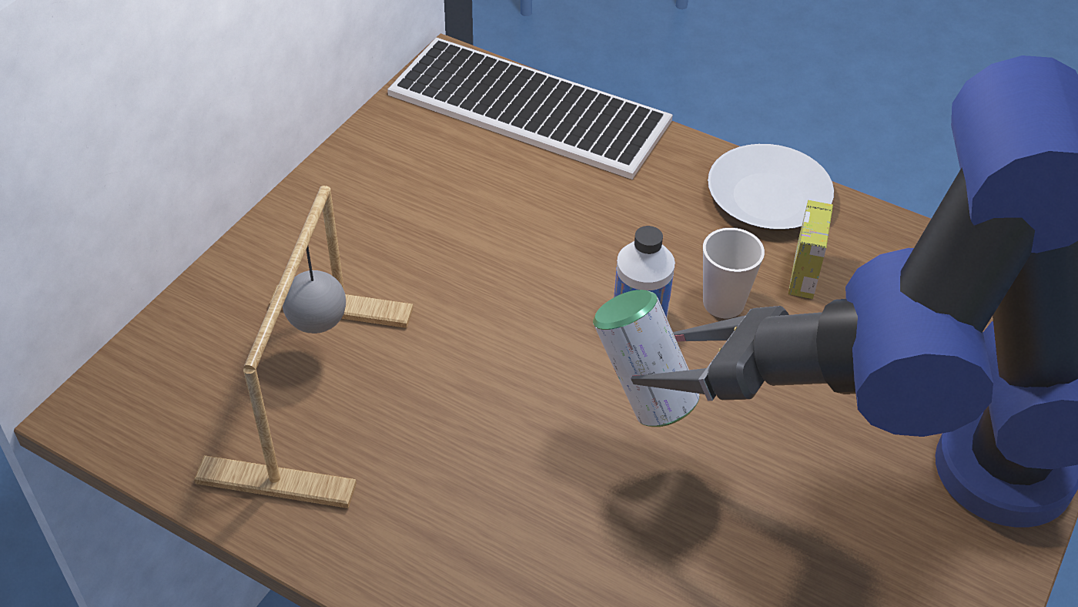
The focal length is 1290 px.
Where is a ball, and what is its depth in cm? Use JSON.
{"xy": [315, 302], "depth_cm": 133.2}
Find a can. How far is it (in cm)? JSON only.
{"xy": [644, 353], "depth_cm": 121.7}
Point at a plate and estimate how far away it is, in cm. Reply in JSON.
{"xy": [768, 185], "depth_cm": 162.6}
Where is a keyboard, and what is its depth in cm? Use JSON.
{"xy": [533, 107], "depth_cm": 170.0}
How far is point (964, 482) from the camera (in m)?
1.293
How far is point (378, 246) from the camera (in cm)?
154.6
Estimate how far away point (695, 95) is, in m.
2.919
